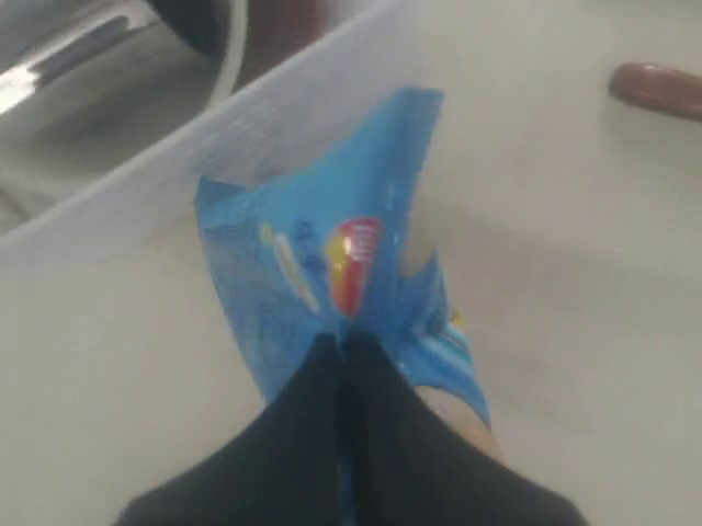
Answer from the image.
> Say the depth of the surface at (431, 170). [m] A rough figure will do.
0.22 meters
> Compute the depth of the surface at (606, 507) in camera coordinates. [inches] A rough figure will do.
8 inches
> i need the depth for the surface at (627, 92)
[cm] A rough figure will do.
20 centimeters
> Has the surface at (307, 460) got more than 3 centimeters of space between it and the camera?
yes
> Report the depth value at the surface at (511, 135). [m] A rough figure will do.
0.21 meters
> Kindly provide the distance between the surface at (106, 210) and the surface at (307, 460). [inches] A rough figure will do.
6 inches
